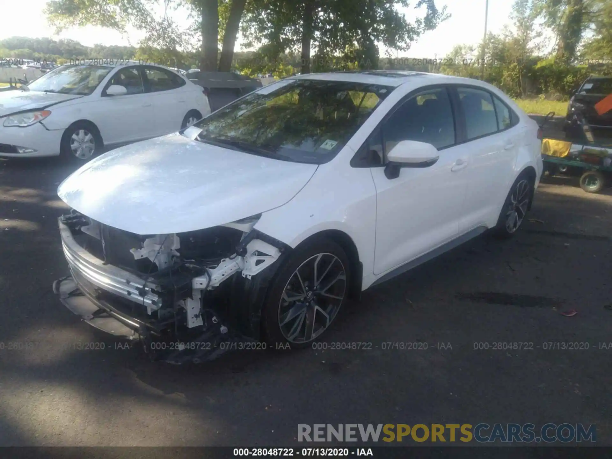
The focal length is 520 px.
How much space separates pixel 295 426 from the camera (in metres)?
2.85

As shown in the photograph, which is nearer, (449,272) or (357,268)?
(357,268)

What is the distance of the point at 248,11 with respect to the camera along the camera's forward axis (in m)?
16.6

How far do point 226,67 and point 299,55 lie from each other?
9.79 ft

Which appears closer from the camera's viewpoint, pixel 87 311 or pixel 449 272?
pixel 87 311

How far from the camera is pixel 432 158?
357 centimetres

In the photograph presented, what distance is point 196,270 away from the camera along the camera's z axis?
2.89m

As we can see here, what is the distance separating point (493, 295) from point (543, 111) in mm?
17857

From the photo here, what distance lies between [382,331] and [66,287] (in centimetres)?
226

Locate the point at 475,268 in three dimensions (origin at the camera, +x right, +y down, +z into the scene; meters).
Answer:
(1.65, 0.38, 5.10)

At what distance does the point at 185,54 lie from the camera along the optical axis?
23.8 m

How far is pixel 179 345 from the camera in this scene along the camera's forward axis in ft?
9.68

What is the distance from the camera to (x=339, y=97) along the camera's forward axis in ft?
13.6

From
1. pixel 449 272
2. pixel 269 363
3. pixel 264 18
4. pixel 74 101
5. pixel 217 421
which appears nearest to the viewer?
pixel 217 421

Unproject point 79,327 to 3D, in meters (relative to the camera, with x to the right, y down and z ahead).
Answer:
(-1.60, 0.69, 3.68)

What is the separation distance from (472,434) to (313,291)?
49.4 inches

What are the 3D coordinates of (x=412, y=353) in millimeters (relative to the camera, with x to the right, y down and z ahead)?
(742, 857, 3617)

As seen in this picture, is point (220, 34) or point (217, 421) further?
point (220, 34)

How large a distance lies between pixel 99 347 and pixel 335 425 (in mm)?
1657

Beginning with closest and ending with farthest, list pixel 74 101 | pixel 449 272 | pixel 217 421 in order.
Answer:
1. pixel 217 421
2. pixel 449 272
3. pixel 74 101

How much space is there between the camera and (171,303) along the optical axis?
282 centimetres

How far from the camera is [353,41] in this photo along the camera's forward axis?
16641 millimetres

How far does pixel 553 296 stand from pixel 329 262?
92.3 inches
